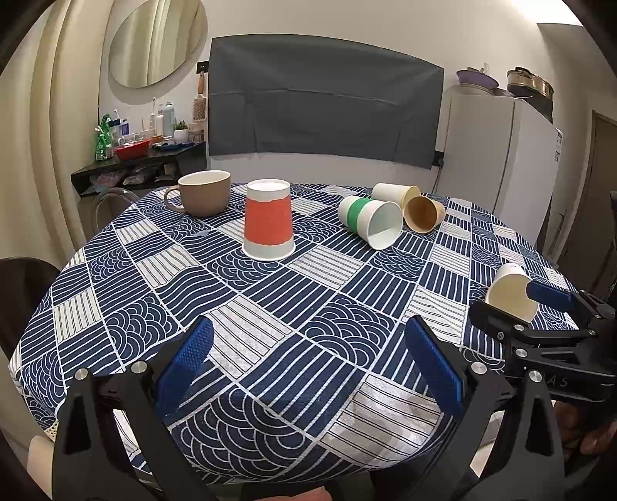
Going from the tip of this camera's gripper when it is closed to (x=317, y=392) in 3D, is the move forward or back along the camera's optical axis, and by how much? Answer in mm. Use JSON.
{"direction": "forward", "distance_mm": 26}

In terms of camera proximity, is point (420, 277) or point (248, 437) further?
point (420, 277)

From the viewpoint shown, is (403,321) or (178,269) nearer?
(403,321)

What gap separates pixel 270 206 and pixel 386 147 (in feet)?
3.353

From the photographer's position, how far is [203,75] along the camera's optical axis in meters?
0.800

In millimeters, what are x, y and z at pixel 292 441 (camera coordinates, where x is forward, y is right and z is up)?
(121, -10, -127)

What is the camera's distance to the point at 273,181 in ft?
0.984

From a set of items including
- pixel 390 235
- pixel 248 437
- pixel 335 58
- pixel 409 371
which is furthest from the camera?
pixel 335 58

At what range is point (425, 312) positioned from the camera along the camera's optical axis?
0.778 feet

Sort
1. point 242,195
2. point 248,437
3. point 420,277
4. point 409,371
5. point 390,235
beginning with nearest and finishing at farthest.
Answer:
1. point 248,437
2. point 409,371
3. point 420,277
4. point 390,235
5. point 242,195

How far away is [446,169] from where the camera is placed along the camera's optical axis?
3.600 feet

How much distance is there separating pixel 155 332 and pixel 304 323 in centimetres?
14.6

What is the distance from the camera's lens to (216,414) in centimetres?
13.1

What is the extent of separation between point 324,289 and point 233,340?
4.56 inches

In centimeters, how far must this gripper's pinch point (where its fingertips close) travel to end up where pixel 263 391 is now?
8.2

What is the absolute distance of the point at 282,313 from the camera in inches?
8.95

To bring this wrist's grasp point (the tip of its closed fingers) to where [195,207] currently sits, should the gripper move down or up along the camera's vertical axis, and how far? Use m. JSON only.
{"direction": "up", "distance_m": 0.111}

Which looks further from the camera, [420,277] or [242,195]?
[242,195]

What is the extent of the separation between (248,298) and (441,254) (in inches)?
12.25

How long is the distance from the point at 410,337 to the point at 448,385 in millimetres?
39

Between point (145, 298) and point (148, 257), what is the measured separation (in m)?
0.089

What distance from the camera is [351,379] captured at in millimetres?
167

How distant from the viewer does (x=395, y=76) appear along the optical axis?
2.871 ft

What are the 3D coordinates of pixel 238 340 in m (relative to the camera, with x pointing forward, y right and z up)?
(0.194, -0.061, -0.079)

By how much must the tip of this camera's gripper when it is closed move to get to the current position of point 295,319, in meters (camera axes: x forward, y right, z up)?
(0.092, -0.011, -0.031)

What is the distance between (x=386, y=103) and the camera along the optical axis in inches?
37.48

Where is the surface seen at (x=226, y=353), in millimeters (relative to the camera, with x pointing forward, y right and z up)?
(180, -68, -87)
